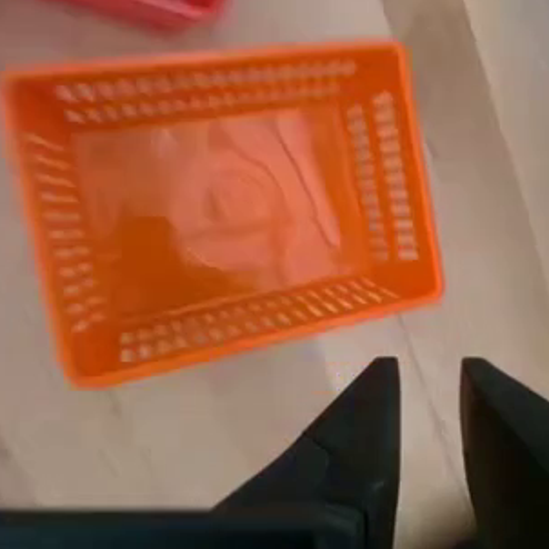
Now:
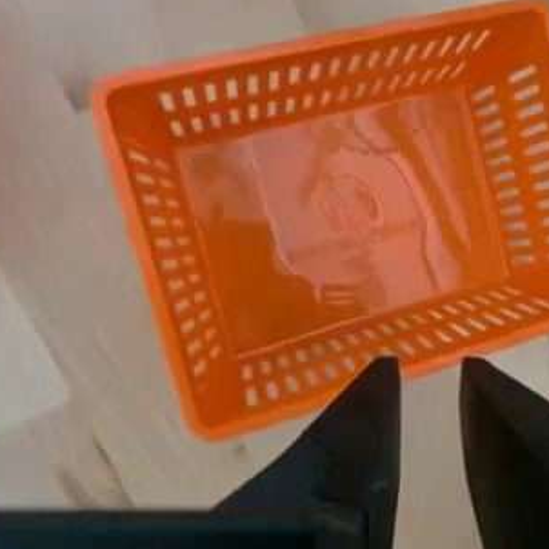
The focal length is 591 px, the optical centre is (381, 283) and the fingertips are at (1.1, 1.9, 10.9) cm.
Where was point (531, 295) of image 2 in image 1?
[380, 285]
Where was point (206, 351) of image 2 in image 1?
[87, 314]
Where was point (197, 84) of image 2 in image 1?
[94, 81]
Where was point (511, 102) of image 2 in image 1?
[374, 122]
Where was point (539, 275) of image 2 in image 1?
[389, 269]
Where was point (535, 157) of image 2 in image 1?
[389, 170]
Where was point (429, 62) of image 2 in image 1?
[306, 82]
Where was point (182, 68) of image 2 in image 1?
[81, 66]
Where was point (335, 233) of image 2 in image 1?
[217, 219]
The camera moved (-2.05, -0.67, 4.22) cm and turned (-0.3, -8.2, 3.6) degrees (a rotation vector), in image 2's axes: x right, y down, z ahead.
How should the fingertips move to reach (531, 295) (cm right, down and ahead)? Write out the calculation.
Same point in image 1: (380, 285)
Lens distortion: small
Without the rotation = (380, 285) rotated by (0.3, 8.2, -3.6) degrees = (465, 279)
Parallax in x = 465 - 531 = -66 px
Pixels from centre = 465 - 381 = 84 px
Depth = (focal length · move right - pixels from centre · move ahead) / parallax = (591 · (-2.05) - 84 · 4.22) / (-66) = (-1211.55 - 354.48) / (-66) = -1566.03 / (-66) = 23.7 cm
Right of the camera = (x - centre x) · depth / focal length = (531 - 381) · 23.7 / 591 = 6.0 cm
Down from the camera = (y - centre y) · depth / focal length = (295 - 283) · 23.7 / 591 = 0.5 cm
Offset = (right, down, depth) - fingertips = (6.0, 0.5, 23.7) - (1.1, 1.9, 10.9) = (4.9, -1.4, 12.8) cm
If I closed now, would that point be between the fingertips? no
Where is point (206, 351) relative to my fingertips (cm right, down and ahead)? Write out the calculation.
Same point in image 1: (87, 314)
Lens distortion: small
Without the rotation = (87, 314) rotated by (0.3, 8.2, -3.6) degrees = (188, 324)
Parallax in y = 324 - 351 = -27 px
Pixels from centre = 324 - 283 = 41 px
Depth = (focal length · move down - pixels from centre · move ahead) / parallax = (591 · (-0.67) - 41 · 4.22) / (-27) = (-395.97 - 173.02) / (-27) = -568.99 / (-27) = 21.1 cm
Right of the camera = (x - centre x) · depth / focal length = (206 - 381) · 21.1 / 591 = -6.2 cm
Down from the camera = (y - centre y) · depth / focal length = (351 - 283) · 21.1 / 591 = 2.4 cm
Offset = (right, down, depth) - fingertips = (-6.2, 2.4, 21.1) - (1.1, 1.9, 10.9) = (-7.3, 0.5, 10.2) cm
If I closed now, would that point be between the fingertips? no
